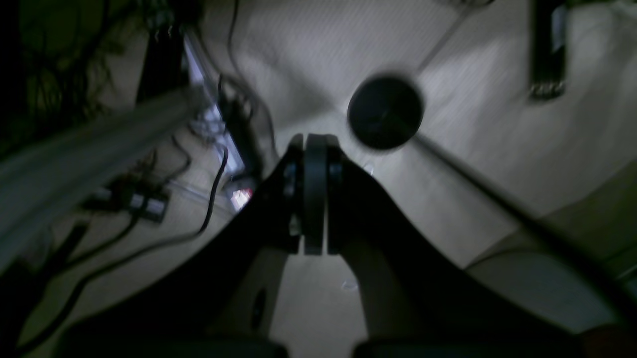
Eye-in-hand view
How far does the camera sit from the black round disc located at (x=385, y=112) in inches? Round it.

30 inches

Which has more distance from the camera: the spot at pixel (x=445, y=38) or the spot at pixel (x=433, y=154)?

The spot at pixel (x=433, y=154)

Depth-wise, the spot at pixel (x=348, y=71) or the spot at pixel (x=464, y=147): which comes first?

The spot at pixel (x=348, y=71)

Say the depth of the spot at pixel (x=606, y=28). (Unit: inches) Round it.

30 inches

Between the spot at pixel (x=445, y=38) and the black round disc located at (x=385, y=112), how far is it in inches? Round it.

10 inches

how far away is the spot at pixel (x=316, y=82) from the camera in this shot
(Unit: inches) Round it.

29 inches

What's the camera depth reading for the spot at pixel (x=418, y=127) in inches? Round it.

31 inches

